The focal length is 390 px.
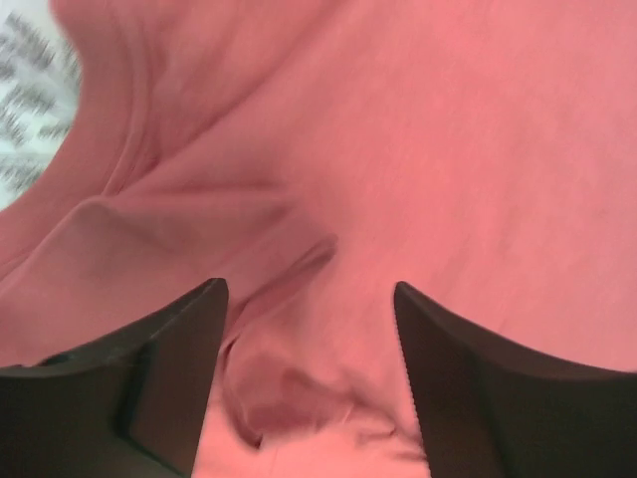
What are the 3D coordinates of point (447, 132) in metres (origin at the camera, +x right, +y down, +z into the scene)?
(0.069, -0.056, 0.198)

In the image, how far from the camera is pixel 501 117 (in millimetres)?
201

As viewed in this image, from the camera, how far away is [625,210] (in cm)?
23.5

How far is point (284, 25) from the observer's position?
16.9 cm

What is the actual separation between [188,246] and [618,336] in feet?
0.94

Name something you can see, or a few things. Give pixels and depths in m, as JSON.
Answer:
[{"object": "shirt", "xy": [299, 398], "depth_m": 0.223}]

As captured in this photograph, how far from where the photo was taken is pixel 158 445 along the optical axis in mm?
90

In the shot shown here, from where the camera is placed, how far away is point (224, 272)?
0.635 feet

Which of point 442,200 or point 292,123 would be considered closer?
point 292,123

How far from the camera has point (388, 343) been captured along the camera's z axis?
0.739ft

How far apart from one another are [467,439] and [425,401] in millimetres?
31

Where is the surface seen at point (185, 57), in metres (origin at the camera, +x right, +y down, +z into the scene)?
(-0.053, -0.079, 0.164)

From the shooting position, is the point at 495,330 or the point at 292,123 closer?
the point at 292,123

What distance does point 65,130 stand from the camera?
163mm

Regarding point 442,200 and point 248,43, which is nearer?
point 248,43

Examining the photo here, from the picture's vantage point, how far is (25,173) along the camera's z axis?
0.16 meters

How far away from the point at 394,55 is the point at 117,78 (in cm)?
12.3
